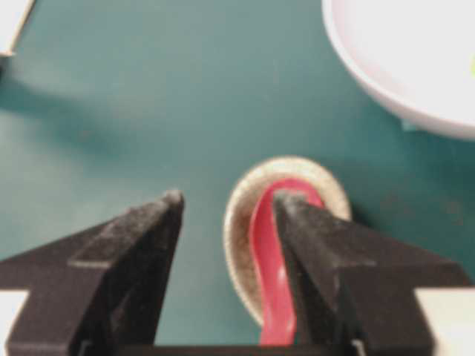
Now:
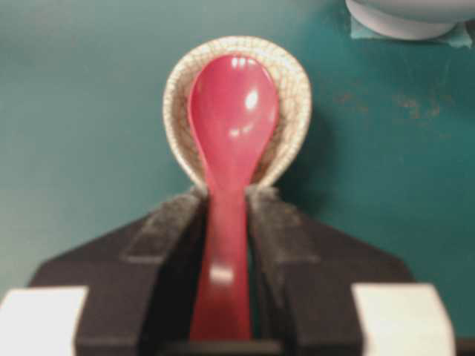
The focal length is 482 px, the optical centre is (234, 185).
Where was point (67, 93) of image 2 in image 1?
[151, 193]
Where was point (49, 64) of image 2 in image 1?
[136, 162]
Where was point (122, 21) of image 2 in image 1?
[195, 112]
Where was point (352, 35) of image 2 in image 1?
[404, 128]
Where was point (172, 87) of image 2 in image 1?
[231, 210]
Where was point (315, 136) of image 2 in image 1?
hidden
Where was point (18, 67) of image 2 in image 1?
[112, 164]
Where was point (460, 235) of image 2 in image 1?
out of view
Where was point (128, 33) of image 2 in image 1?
[199, 127]
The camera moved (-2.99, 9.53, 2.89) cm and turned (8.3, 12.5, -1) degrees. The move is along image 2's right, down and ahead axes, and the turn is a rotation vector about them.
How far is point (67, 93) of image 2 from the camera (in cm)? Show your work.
In image 1: (151, 193)
Lens distortion: small
With the camera's turn undone = (151, 193) rotated by (-8.3, -12.5, 1) degrees = (34, 264)
Parallax in y = 264 - 93 = 171 px
Pixels from centre = 264 - 185 = 79 px
Depth = (focal length × move down - pixels from centre × move ahead) / parallax = (482 × 9.53 - 79 × 2.89) / 171 = (4593.46 - 228.31) / 171 = 4365.15 / 171 = 25.5 cm
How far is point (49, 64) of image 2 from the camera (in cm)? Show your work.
In image 1: (136, 162)
Lens distortion: small
With the camera's turn undone = (136, 162) rotated by (-8.3, -12.5, 1) degrees = (19, 230)
Parallax in y = 230 - 64 = 166 px
Pixels from centre = 230 - 185 = 45 px
Depth = (focal length × move down - pixels from centre × move ahead) / parallax = (482 × 9.53 - 45 × 2.89) / 166 = (4593.46 - 130.05) / 166 = 4463.41 / 166 = 26.9 cm
